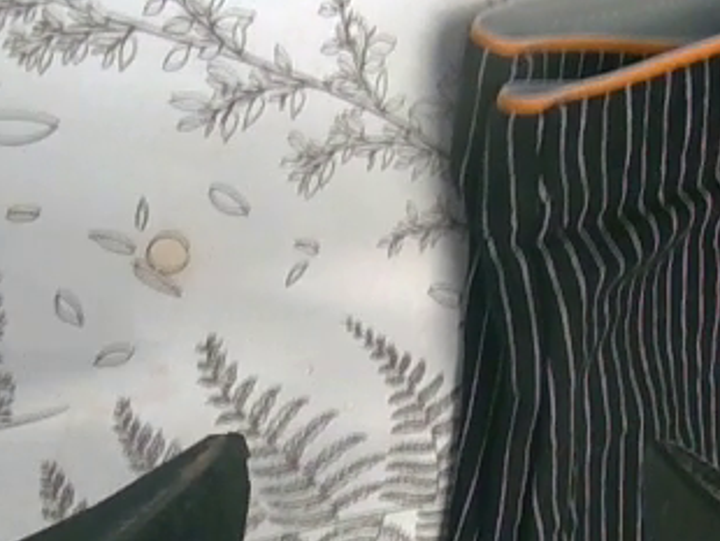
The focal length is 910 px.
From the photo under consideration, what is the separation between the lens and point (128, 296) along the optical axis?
0.547 ft

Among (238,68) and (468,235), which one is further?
(468,235)

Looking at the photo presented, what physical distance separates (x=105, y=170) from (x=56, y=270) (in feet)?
0.063

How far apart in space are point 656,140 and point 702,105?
1.2 centimetres

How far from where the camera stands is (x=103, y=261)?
6.41 inches

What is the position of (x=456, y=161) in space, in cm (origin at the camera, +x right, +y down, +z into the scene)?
(1.9, -2.1, 18.0)

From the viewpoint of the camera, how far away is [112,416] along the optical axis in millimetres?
174

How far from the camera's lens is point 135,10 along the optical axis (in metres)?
0.151

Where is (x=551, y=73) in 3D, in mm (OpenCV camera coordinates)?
(36, -36, 169)

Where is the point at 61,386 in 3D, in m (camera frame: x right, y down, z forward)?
(-0.053, 0.021, 0.168)

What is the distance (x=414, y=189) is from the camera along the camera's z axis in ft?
0.593

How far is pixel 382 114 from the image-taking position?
173mm

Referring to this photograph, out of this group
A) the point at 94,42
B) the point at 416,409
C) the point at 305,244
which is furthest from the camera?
the point at 416,409

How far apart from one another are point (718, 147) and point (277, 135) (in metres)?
0.093

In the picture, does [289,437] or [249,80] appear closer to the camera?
[249,80]

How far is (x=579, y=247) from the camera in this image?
0.613 ft

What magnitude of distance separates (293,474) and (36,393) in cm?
5.6

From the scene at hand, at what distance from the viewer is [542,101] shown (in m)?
0.165

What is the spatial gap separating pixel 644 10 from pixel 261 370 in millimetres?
106

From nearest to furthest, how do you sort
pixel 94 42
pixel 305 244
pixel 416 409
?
pixel 94 42
pixel 305 244
pixel 416 409

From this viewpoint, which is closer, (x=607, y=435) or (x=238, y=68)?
(x=238, y=68)

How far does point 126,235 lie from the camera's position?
163 millimetres

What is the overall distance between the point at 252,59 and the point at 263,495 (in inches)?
3.53
